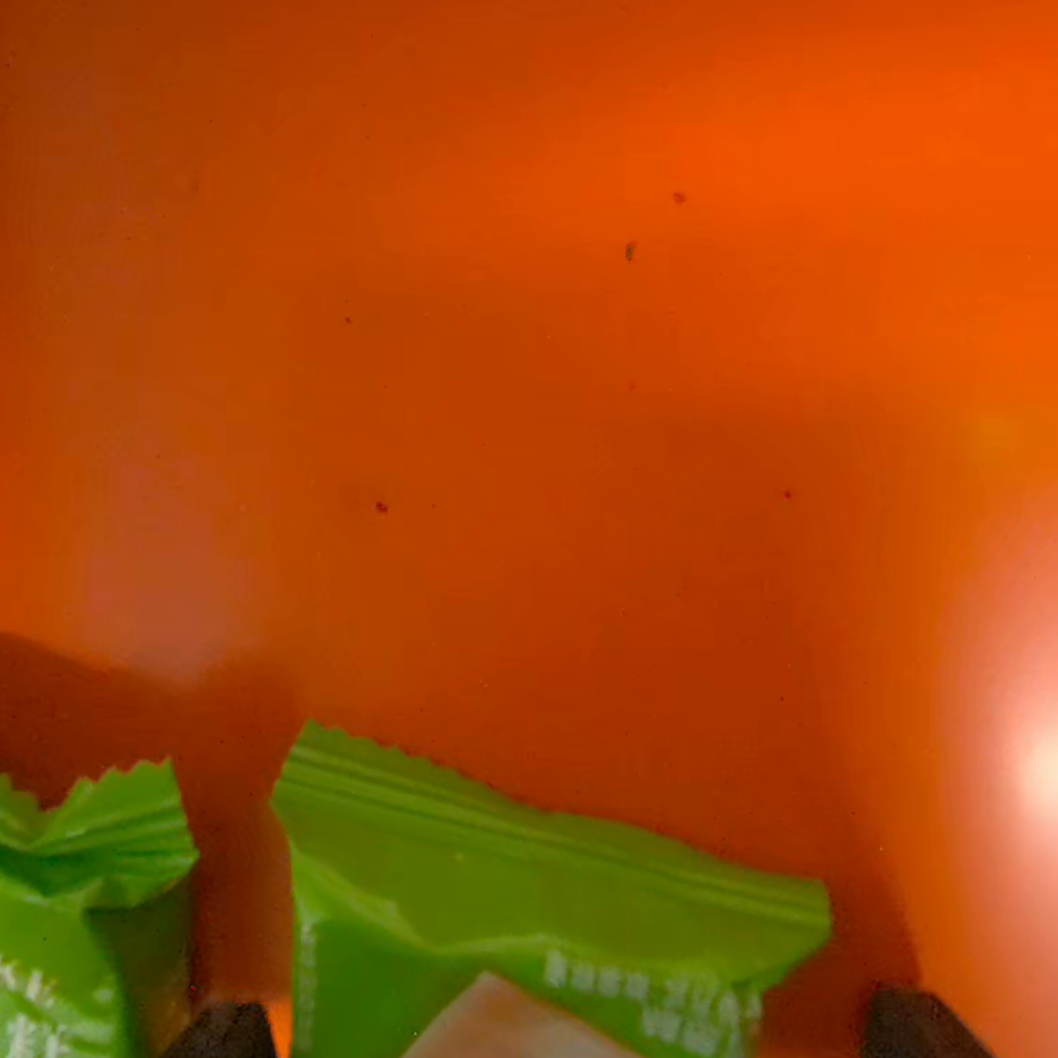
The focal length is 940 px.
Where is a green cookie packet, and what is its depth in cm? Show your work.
Location: (541, 961)
Edge pixels: (294, 1030), (757, 1030)
Apparent size = 757 - 294 = 463 px
Physical size ≈ 4.2 cm
Distance = focal length × physical size / apparent size = 940 × 4.2 / 463 = 8.5 cm
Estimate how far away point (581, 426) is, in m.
0.085
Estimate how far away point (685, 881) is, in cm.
8.9
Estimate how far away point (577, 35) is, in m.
0.077
